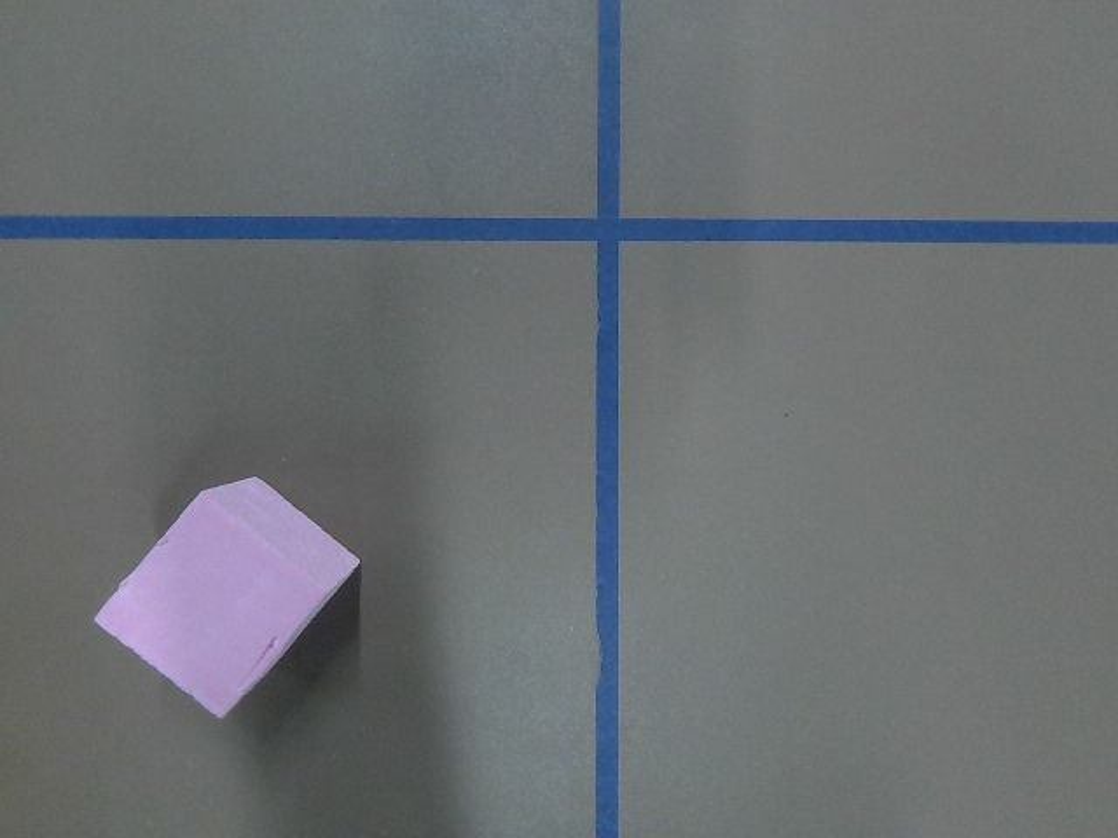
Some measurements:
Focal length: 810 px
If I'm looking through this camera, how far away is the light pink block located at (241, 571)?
Roughly 29.4 cm.
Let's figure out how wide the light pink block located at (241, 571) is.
7.9 cm or so.
